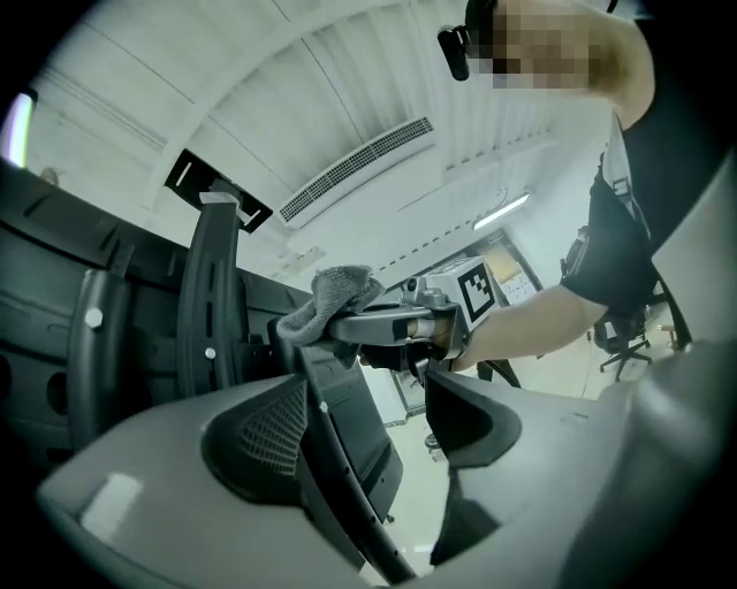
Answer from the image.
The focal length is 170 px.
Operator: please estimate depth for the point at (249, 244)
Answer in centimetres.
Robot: Looks like 165.5 cm.
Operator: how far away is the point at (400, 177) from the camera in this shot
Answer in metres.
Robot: Around 1.320 m.
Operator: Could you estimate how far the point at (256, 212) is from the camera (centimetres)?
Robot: 38.4 cm or so.
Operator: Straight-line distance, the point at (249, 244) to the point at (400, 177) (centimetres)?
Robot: Estimated: 166.4 cm.
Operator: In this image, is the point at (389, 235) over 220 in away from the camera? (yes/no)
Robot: No
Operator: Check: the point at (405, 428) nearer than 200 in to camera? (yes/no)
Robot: Yes
